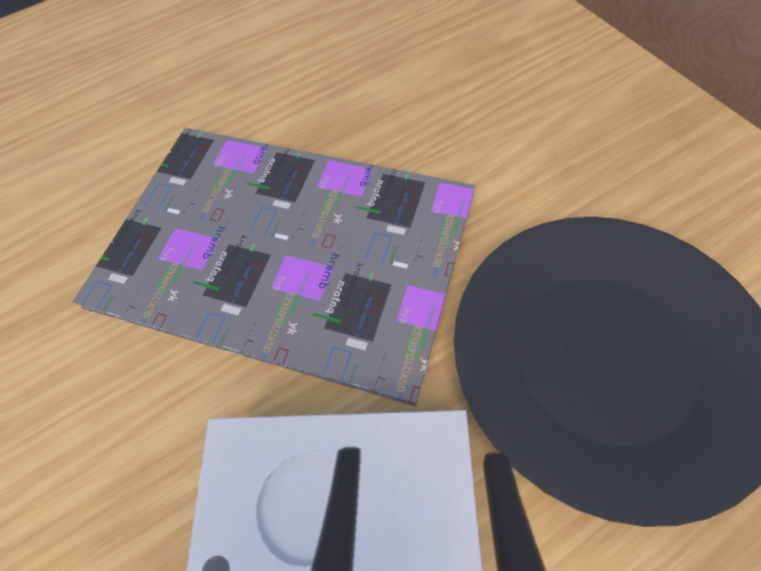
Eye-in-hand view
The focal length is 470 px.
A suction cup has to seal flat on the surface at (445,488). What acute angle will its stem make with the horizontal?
90°
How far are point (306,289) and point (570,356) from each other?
16.6 cm
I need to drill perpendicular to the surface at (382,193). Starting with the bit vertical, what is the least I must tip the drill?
0°
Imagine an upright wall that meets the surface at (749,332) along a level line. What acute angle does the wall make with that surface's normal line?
18°
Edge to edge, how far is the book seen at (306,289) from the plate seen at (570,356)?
1.2 cm
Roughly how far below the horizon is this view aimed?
63°
